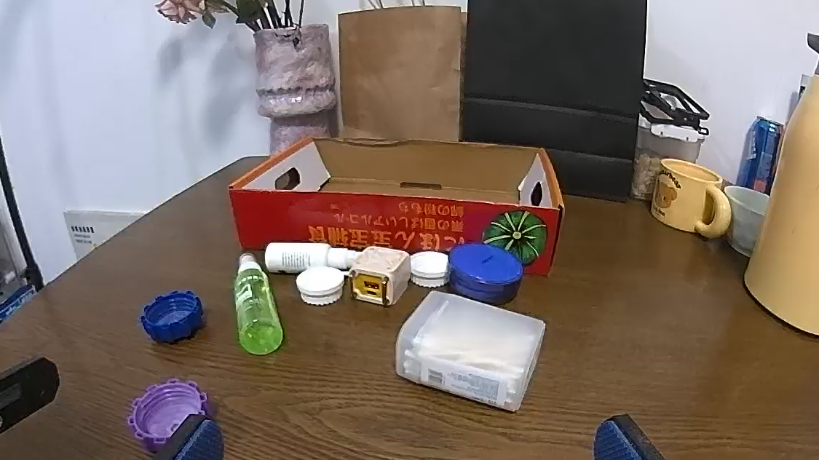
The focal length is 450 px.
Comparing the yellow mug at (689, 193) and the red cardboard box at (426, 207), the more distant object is the yellow mug.
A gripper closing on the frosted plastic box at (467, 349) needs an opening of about 85 mm.
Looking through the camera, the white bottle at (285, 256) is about 401 mm away.
